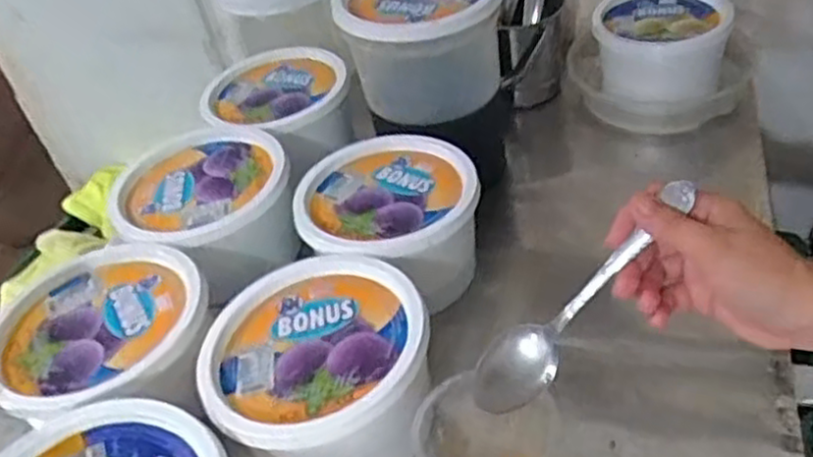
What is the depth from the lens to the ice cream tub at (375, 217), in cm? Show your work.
Opposite edges: (292, 205), (479, 204)
Physical size across the view ≈ 18.5 cm
Apparent size = √((479 - 292)² + (205 - 204)²) = 187 px
Focal length ≈ 730 px
Distance from the camera = focal length × physical size / apparent size = 730 × 18.5 / 187 = 72.2 cm
